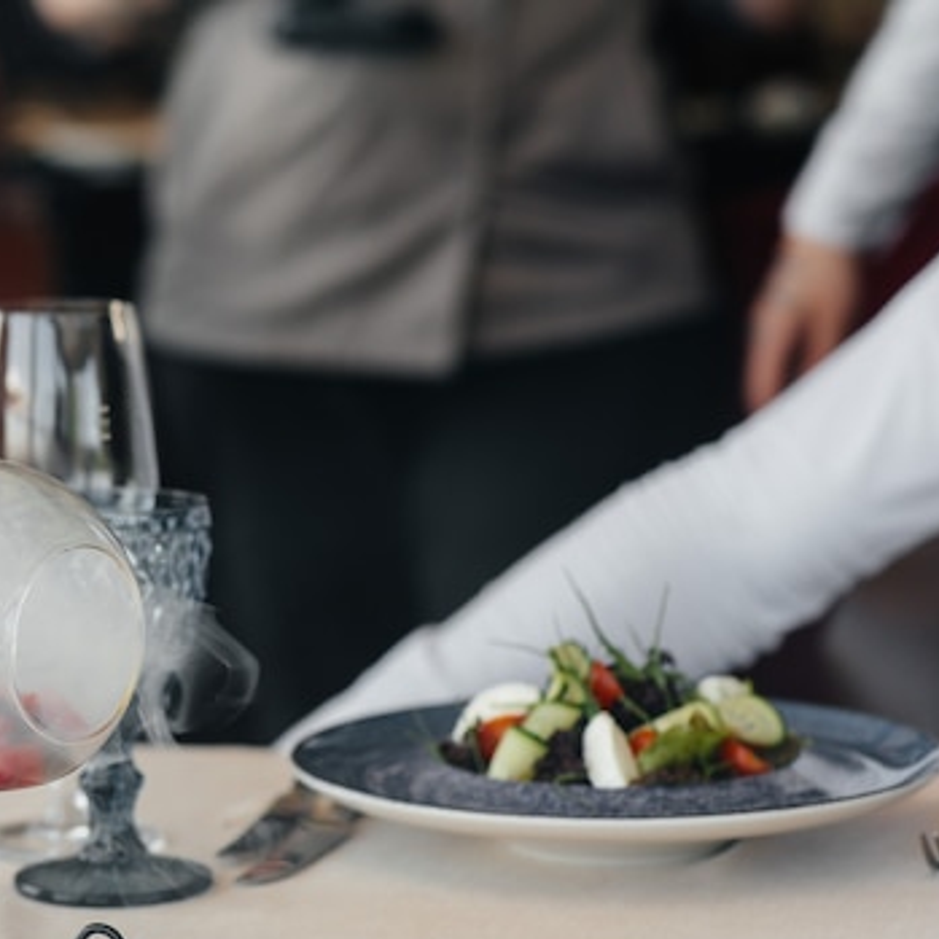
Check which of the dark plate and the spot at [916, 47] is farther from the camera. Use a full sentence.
In terms of distance to the camera, between the dark plate and the spot at [916, 47] the larger belongs to the spot at [916, 47].
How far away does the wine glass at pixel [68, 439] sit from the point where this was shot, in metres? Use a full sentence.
Relative to the camera, the wine glass at pixel [68, 439] sits at a depth of 1.33m.
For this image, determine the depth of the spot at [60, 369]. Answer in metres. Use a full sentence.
The distance between the lens and the spot at [60, 369] is 1.33m.
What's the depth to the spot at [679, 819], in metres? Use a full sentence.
Seen from the camera, the spot at [679, 819] lies at a depth of 1.22m.
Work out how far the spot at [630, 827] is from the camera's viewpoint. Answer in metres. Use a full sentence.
Along the camera's viewing axis, the spot at [630, 827] is 1.23m out.
